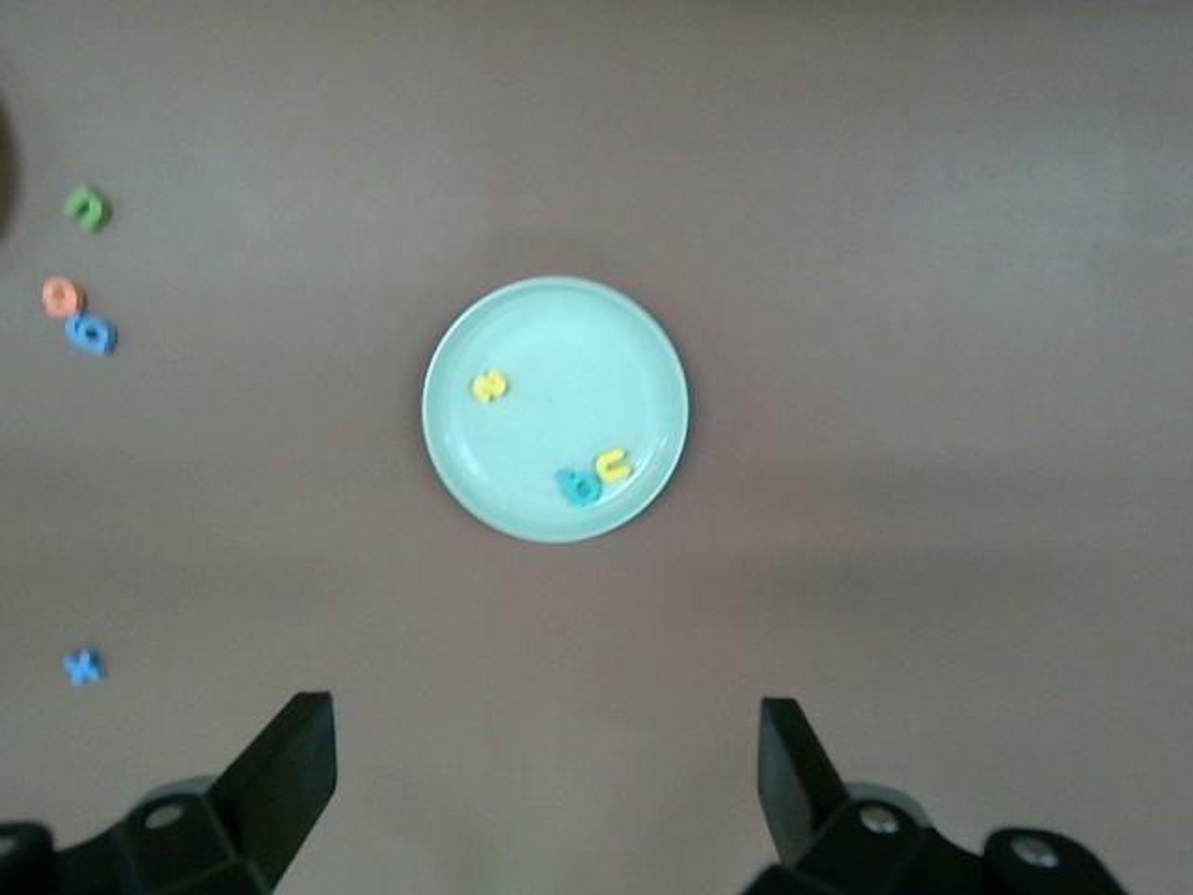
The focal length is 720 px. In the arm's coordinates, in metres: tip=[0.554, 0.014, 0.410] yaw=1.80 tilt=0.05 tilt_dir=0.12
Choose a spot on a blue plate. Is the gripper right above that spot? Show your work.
Blue plate: at (552, 373)
Spot straight below the gripper: (585, 441)
Gap right in the picture ≈ -0.024 m
Gap up in the picture ≈ 0.053 m
Picture right, in the arm's axes = (cos(yaw), sin(yaw)) = (cos(1.80), sin(1.80)) = (-0.227, 0.974)
Picture up, in the arm's axes = (-sin(yaw), cos(yaw)) = (-0.974, -0.227)
Move = gap right × picture right + gap up × picture up = -0.024 × (-0.227, 0.974) + 0.053 × (-0.974, -0.227) = (-0.046, -0.035) m
New position = tip + move = (0.554, 0.014) + (-0.046, -0.035) = (0.508, -0.021) m
Length of the move = √((-0.046)² + (-0.035)²) = 0.058 m
Lined up (within 0.02 m)? 0.058 ≥ 0.02, so no
